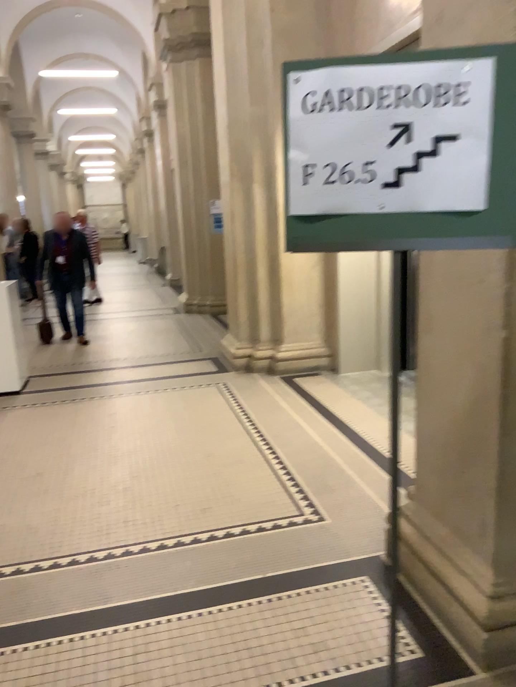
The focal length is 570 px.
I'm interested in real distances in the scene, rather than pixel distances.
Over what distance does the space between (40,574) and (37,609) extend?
240mm

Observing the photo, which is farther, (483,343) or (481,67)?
(483,343)

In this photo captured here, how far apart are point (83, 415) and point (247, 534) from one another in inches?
88.0

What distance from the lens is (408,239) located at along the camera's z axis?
1.24 meters

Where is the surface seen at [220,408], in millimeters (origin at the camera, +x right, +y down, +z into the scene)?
(-311, 534, 4613)

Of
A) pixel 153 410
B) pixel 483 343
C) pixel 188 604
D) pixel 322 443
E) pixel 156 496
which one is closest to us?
pixel 483 343

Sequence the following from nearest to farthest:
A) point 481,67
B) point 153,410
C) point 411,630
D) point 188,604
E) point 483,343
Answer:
point 481,67, point 483,343, point 411,630, point 188,604, point 153,410

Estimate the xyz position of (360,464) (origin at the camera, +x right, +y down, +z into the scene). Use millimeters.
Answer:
(612, 745, 3482)

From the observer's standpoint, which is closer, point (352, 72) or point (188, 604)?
point (352, 72)

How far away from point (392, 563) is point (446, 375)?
920 mm

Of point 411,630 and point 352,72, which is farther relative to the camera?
point 411,630

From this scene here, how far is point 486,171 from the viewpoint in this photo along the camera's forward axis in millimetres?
1188

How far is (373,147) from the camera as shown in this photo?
1215 mm

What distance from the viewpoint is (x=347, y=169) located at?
1235 millimetres

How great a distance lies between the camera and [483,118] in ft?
3.82

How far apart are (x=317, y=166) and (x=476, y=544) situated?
58.3 inches

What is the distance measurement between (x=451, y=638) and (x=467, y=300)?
1.19 meters

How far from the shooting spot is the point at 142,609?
226 centimetres

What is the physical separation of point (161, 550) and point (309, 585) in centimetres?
72

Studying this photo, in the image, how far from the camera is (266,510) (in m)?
3.00

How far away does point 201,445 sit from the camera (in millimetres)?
3879

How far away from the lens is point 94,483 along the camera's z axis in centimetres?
337

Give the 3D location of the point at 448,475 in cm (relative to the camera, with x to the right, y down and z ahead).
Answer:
(72, 50, 217)
